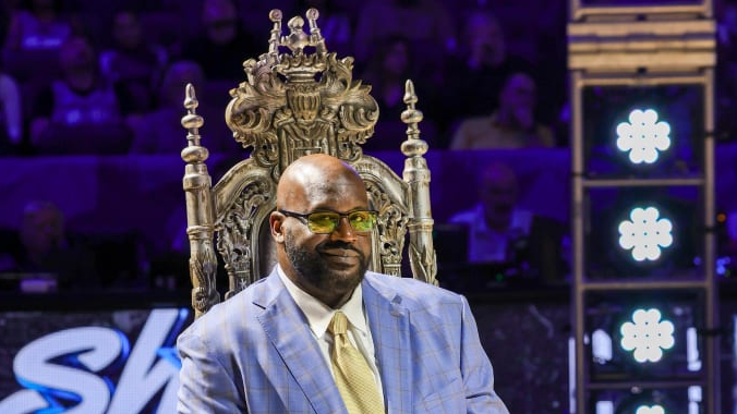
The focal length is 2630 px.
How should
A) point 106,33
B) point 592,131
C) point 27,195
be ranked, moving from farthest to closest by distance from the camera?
point 106,33
point 27,195
point 592,131

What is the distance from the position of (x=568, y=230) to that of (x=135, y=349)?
2.70 meters

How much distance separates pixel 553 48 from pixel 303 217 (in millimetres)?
9149

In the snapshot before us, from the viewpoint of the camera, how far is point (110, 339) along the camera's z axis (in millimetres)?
9818

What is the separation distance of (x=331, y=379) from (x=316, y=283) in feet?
0.77

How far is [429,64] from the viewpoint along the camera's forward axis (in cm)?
1431

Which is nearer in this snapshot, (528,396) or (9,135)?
(528,396)

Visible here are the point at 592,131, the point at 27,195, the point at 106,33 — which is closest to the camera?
the point at 592,131

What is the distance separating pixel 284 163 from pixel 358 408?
1.45 meters

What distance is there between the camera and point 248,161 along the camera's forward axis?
276 inches

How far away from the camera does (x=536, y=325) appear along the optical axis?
10125 mm

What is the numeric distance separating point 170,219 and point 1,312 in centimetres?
299

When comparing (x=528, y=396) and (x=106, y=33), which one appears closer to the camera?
(x=528, y=396)

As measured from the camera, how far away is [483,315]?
33.1 ft

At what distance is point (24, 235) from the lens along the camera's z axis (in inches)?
474

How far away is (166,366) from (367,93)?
2859 millimetres

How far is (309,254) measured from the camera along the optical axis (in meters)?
5.71

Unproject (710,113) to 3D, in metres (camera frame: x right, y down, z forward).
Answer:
(1.22, -0.33, 9.42)

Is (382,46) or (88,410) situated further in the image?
(382,46)

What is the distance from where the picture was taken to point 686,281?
9.53 metres

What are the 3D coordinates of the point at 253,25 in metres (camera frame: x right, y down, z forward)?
(-0.68, -1.07, 15.46)

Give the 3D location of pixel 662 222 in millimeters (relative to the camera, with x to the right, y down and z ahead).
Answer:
(1059, 57, 9478)

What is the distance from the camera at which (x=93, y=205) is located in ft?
43.2
